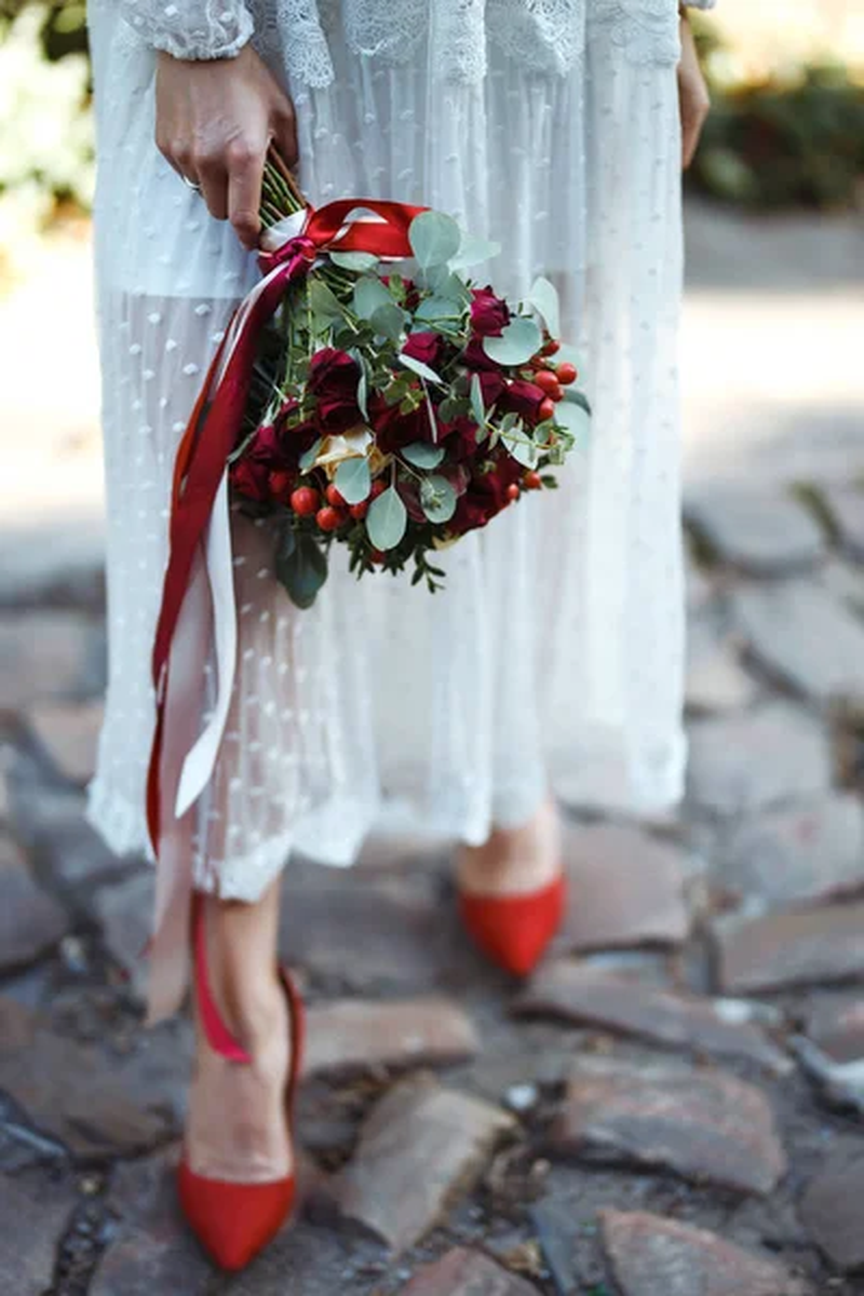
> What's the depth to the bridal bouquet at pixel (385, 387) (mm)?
~1449 millimeters
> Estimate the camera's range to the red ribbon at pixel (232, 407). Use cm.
~153.8 centimeters
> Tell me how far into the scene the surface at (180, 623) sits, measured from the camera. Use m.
~1.618 meters
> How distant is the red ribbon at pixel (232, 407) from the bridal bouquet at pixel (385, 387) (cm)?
~14.1 centimeters
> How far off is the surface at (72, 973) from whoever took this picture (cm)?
~206.3 centimeters
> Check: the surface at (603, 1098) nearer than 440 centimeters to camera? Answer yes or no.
yes
